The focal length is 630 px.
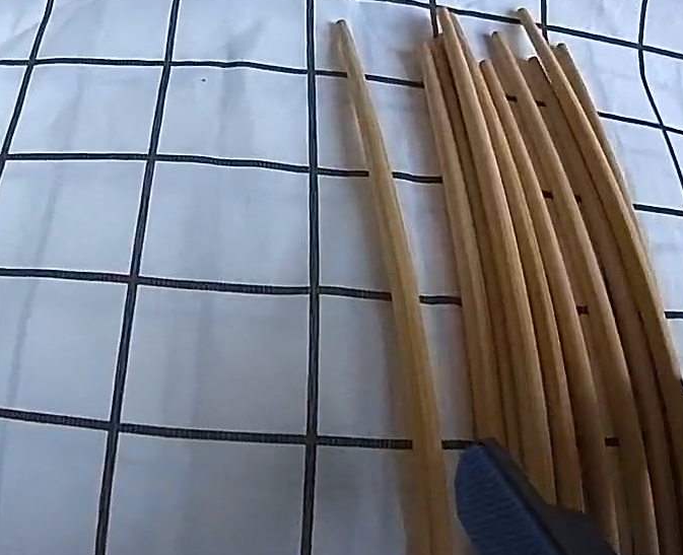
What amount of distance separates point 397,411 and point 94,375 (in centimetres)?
7.5

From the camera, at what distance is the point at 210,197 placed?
0.168m

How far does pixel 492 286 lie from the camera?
169 mm

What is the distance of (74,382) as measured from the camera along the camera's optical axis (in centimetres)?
14.0

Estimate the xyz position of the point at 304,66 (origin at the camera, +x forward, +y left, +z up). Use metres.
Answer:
(0.194, 0.010, 0.068)

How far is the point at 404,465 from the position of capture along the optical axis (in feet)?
0.478

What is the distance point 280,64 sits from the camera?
0.632 ft

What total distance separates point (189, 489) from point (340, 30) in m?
0.152

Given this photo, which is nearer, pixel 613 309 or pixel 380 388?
pixel 380 388

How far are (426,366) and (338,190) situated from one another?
0.185 ft

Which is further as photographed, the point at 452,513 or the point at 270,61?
the point at 270,61

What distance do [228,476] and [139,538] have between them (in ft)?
0.083

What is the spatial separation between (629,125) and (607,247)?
0.061 m

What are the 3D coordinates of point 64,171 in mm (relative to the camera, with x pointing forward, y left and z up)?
(164, 79, 31)

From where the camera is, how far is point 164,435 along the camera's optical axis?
13.8cm

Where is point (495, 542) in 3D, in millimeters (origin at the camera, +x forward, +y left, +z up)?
(100, -29, -46)

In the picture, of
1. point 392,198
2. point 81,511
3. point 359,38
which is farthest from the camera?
point 359,38

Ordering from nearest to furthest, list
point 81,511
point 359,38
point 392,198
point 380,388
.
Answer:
point 81,511
point 380,388
point 392,198
point 359,38

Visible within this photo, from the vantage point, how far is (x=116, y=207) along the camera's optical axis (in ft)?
0.531

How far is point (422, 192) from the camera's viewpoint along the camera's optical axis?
0.181 m

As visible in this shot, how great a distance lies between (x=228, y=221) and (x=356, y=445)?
0.068m

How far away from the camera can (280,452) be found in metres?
0.142

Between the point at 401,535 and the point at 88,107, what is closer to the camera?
the point at 401,535
